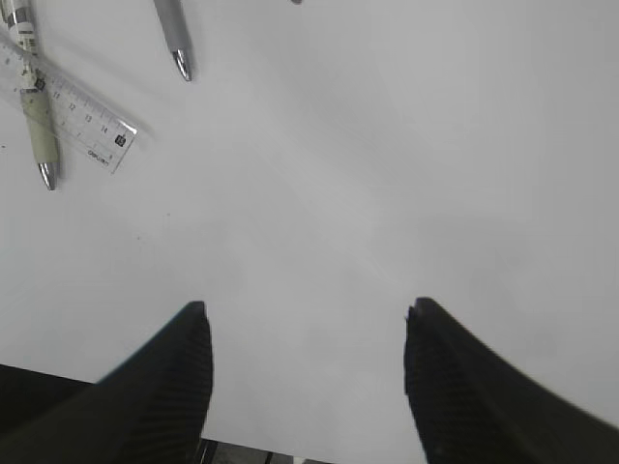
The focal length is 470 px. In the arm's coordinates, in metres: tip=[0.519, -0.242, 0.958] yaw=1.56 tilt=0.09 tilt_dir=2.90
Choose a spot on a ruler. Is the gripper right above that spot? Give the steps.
Ruler: pixel (82, 121)
Where the gripper would land: (295, 164)
Error right in the picture ≈ -0.112 m
Error up in the picture ≈ 0.027 m
Picture right, in the arm's axes = (cos(yaw), sin(yaw)) = (cos(1.56), sin(1.56)) = (0.011, 1.000)
Picture up, in the arm's axes = (-sin(yaw), cos(yaw)) = (-1.000, 0.011)
Move = error right × picture right + error up × picture up = -0.112 × (0.011, 1.000) + 0.027 × (-1.000, 0.011) = (-0.028, -0.112) m
Goal = tip + move = (0.519, -0.242) + (-0.028, -0.112) = (0.491, -0.354) m
Distance to move = √((-0.028)² + (-0.112)²) = 0.115 m
Lined up (within 0.02 m)? 0.115 ≥ 0.02, so no
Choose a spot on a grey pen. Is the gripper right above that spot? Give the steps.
Grey pen: pixel (166, 16)
Where the gripper would land: (295, 164)
Error right in the picture ≈ -0.066 m
Error up in the picture ≈ 0.079 m
Picture right, in the arm's axes = (cos(yaw), sin(yaw)) = (cos(1.56), sin(1.56)) = (0.011, 1.000)
Picture up, in the arm's axes = (-sin(yaw), cos(yaw)) = (-1.000, 0.011)
Move = error right × picture right + error up × picture up = -0.066 × (0.011, 1.000) + 0.079 × (-1.000, 0.011) = (-0.080, -0.065) m
Goal = tip + move = (0.519, -0.242) + (-0.080, -0.065) = (0.439, -0.307) m
Distance to move = √((-0.080)² + (-0.065)²) = 0.103 m
Lined up (within 0.02 m)? 0.103 ≥ 0.02, so no
